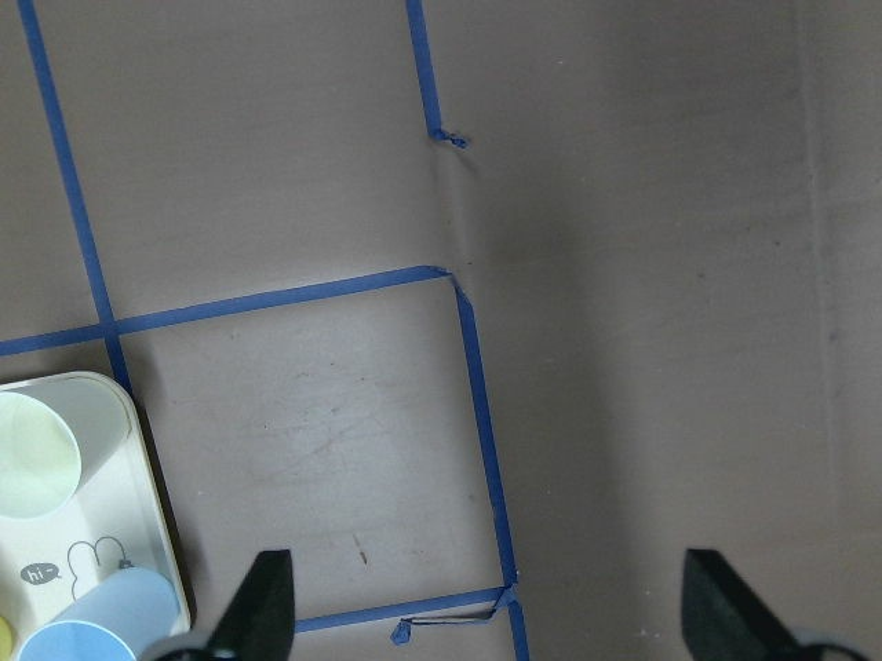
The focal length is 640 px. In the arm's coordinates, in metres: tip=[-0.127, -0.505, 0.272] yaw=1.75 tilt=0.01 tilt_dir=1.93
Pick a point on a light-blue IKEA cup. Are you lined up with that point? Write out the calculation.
Light-blue IKEA cup: pixel (130, 612)
Spot straight below the gripper: (461, 371)
Error right in the image ≈ -0.214 m
Error up in the image ≈ -0.143 m
Image right, in the arm's axes = (cos(yaw), sin(yaw)) = (cos(1.75), sin(1.75)) = (-0.178, 0.984)
Image up, in the arm's axes = (-sin(yaw), cos(yaw)) = (-0.984, -0.178)
Move = error right × image right + error up × image up = -0.214 × (-0.178, 0.984) + (-0.143) × (-0.984, -0.178) = (0.179, -0.185) m
New position = tip + move = (-0.127, -0.505) + (0.179, -0.185) = (0.052, -0.690) m
Distance to move = √(0.179² + (-0.185)²) = 0.257 m
Lined up (within 0.02 m)? 0.257 ≥ 0.02, so no
